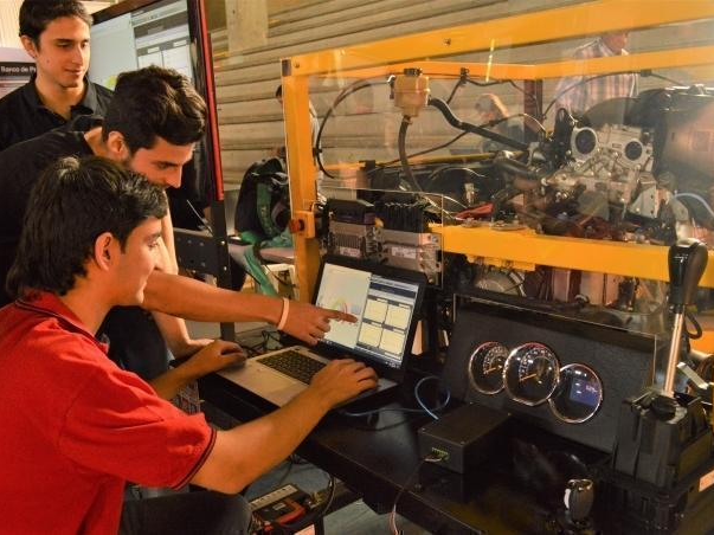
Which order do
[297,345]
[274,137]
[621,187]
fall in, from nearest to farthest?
[621,187] → [297,345] → [274,137]

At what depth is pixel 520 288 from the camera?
1.36 metres

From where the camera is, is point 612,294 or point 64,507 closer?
point 64,507

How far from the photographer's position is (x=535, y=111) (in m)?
1.87

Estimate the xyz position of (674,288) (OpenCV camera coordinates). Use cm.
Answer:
(47, 3, 94)

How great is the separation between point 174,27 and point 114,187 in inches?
46.2

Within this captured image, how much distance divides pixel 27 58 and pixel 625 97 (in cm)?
333

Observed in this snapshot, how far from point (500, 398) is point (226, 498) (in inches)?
25.3

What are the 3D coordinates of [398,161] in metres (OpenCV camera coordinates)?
(0.12, -0.32, 1.89)

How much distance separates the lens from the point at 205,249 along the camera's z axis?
203 cm

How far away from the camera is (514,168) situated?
56.1 inches

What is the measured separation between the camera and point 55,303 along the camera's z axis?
1.08 m

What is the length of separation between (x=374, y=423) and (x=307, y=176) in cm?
84

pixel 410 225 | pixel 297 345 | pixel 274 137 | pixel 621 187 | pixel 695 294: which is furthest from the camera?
pixel 274 137

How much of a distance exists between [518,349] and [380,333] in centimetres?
36

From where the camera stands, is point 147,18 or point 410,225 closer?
point 410,225

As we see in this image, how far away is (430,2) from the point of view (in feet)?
13.0

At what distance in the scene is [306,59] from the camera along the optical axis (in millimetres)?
1737

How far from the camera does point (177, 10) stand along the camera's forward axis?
201cm

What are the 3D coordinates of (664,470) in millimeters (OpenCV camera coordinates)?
(437, 289, 899)

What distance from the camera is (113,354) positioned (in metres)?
2.11

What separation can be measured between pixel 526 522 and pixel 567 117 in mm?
824

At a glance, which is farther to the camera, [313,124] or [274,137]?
[274,137]
